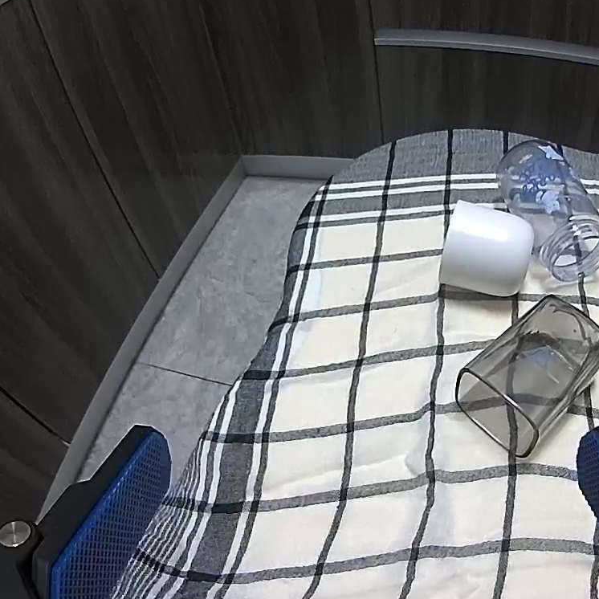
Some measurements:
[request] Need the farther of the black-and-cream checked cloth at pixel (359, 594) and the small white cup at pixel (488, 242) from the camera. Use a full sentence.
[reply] Out of the black-and-cream checked cloth at pixel (359, 594) and the small white cup at pixel (488, 242), the one further from the camera is the small white cup.
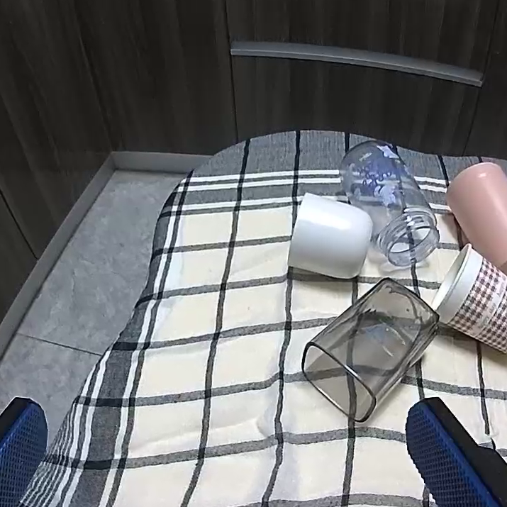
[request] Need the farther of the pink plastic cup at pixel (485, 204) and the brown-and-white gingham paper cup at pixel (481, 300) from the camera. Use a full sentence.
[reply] Out of the pink plastic cup at pixel (485, 204) and the brown-and-white gingham paper cup at pixel (481, 300), the one further from the camera is the pink plastic cup.
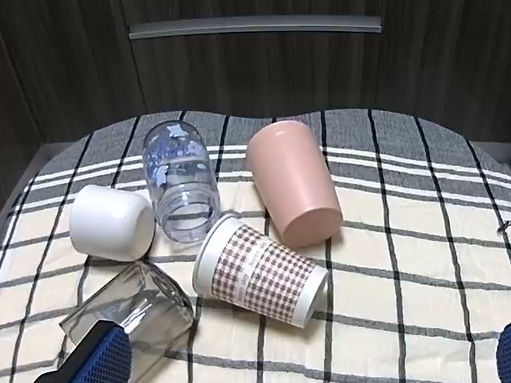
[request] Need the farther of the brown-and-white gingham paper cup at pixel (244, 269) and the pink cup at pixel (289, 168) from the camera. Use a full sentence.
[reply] Out of the brown-and-white gingham paper cup at pixel (244, 269) and the pink cup at pixel (289, 168), the one further from the camera is the pink cup.
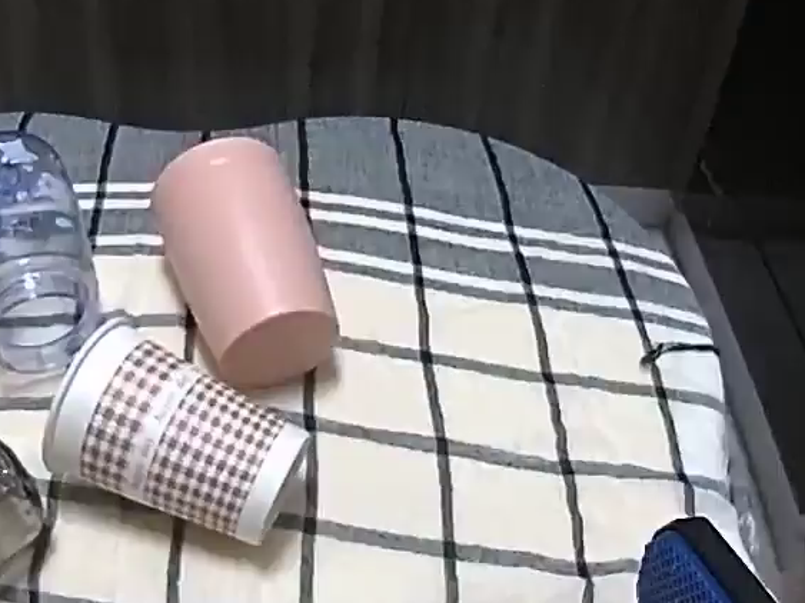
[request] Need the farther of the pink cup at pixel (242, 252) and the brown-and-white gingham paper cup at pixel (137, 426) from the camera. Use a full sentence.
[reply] Out of the pink cup at pixel (242, 252) and the brown-and-white gingham paper cup at pixel (137, 426), the one further from the camera is the pink cup.
